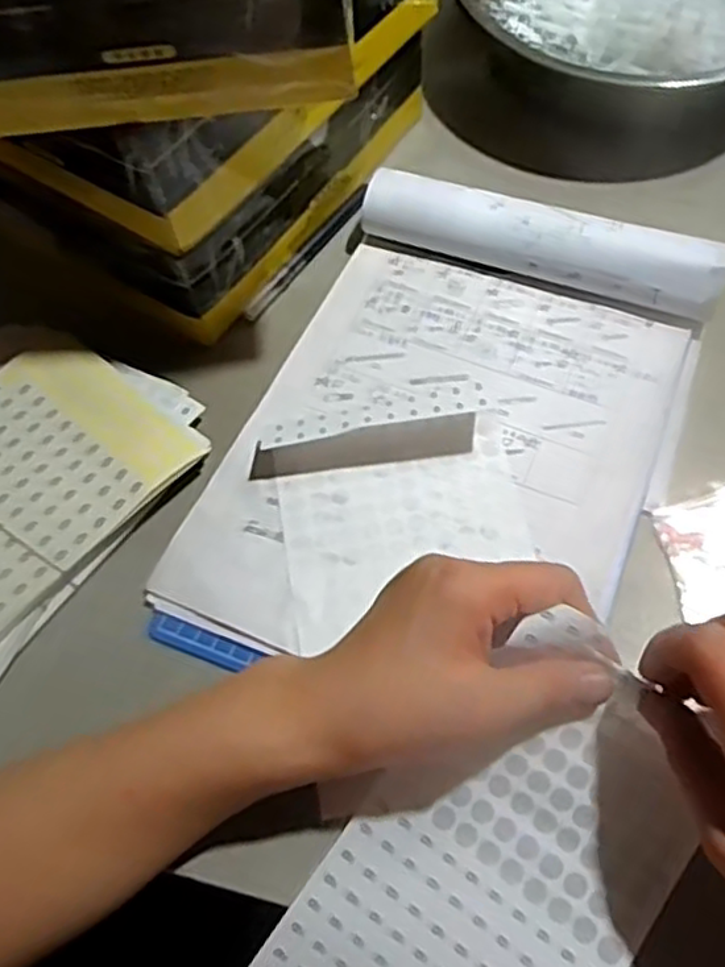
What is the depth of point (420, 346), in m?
0.418
